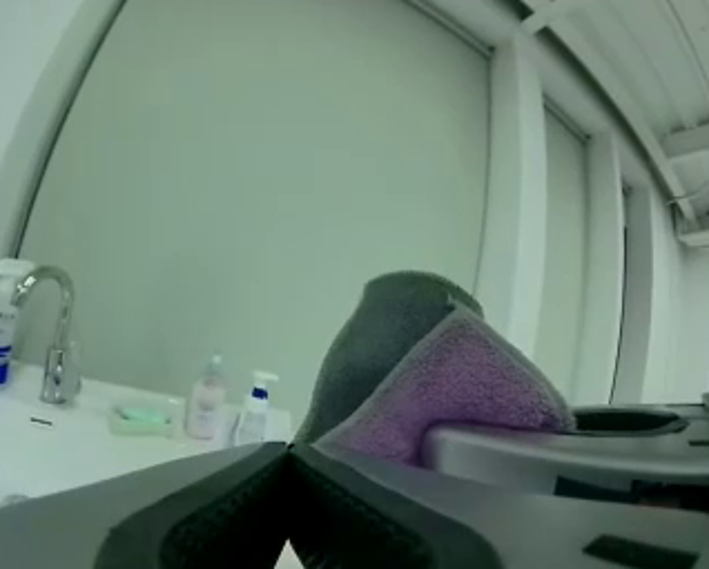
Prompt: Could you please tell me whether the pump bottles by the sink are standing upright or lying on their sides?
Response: The pump bottles are standing upright.

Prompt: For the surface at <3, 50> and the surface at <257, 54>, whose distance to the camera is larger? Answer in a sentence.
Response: Between the surface at <3, 50> and the surface at <257, 54>, the one lying at greater depth is the surface at <257, 54>.

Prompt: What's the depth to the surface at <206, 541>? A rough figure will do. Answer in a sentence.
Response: The surface at <206, 541> sits 2 in from the camera.

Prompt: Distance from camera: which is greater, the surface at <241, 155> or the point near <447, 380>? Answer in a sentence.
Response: Seen from the camera, of the surface at <241, 155> and the point near <447, 380> the further one is the surface at <241, 155>.

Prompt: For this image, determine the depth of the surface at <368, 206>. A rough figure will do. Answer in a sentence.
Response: Measured from the camera, the surface at <368, 206> is 45 in away.

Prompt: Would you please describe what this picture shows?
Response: A gripper is seen close up near a grey and purple cloth, with a white sink, a chrome faucet, a soap dish and some bottles to the left, in front of large windows covered by pale shades.

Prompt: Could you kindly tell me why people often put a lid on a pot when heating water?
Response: A lid keeps the heat in, so the water boils sooner.

